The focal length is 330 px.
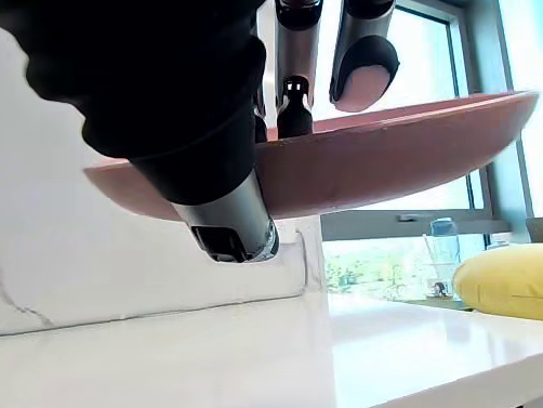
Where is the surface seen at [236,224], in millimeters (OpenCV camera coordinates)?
(-9, 5, 80)

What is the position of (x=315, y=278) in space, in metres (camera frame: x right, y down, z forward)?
(0.095, 0.163, 0.723)

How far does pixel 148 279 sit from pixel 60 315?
0.476 feet

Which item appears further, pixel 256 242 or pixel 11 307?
pixel 11 307

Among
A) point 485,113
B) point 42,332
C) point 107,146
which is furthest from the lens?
point 42,332

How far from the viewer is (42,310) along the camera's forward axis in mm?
482

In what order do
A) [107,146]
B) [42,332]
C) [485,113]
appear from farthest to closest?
[42,332] > [485,113] > [107,146]

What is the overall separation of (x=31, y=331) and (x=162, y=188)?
0.569m

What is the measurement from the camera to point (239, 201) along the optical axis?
0.246 feet

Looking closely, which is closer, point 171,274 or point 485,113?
point 485,113

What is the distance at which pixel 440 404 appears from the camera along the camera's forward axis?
18.4cm

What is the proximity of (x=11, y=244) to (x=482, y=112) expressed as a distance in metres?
0.606

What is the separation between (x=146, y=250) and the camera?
0.563 metres

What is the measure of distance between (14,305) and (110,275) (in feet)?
0.471

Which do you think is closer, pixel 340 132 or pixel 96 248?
pixel 340 132

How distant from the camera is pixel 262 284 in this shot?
663 millimetres

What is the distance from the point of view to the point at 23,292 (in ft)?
1.557

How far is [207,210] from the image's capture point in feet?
0.235

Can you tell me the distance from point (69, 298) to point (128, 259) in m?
0.107

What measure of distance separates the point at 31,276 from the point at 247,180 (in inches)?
22.28

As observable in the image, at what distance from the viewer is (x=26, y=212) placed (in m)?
0.486

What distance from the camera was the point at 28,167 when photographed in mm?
492

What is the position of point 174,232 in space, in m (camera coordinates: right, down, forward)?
(-0.178, 0.051, 0.587)
